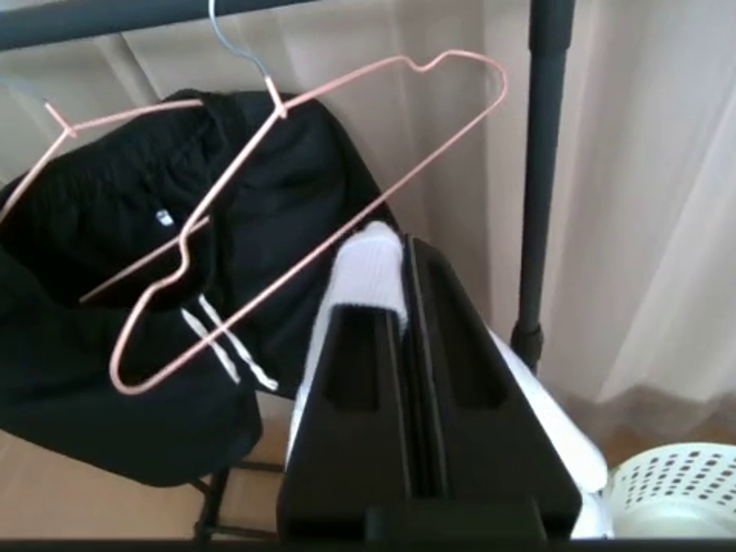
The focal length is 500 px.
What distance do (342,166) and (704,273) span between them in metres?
0.59

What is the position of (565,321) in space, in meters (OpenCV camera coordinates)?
(0.382, 0.088, 0.980)

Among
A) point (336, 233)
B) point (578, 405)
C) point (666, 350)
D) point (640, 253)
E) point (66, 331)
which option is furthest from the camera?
point (578, 405)

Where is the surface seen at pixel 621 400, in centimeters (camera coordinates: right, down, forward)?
(58.6, 28.9, 116.5)

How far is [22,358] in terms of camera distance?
0.43 meters

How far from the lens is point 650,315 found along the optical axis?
2.856ft

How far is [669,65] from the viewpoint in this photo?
1.708ft

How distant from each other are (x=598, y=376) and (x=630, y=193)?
525 millimetres

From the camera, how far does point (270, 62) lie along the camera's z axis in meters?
0.58

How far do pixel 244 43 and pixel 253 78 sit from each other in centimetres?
4.2

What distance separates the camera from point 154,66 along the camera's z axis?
60.0 centimetres

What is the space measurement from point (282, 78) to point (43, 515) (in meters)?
1.44

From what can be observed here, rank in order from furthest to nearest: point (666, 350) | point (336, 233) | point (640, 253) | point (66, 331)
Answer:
point (666, 350)
point (640, 253)
point (336, 233)
point (66, 331)

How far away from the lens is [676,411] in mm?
1154

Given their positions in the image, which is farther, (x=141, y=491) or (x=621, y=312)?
(x=141, y=491)

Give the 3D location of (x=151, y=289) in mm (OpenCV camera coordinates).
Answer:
(-203, 12, 466)

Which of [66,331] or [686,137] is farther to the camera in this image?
[686,137]

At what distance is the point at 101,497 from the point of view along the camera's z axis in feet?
4.55

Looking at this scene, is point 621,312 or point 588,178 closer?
point 588,178

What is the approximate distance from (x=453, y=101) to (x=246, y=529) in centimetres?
117.2

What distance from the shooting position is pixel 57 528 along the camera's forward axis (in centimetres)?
133.9

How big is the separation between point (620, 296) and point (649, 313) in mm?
68

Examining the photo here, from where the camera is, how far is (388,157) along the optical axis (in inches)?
26.65
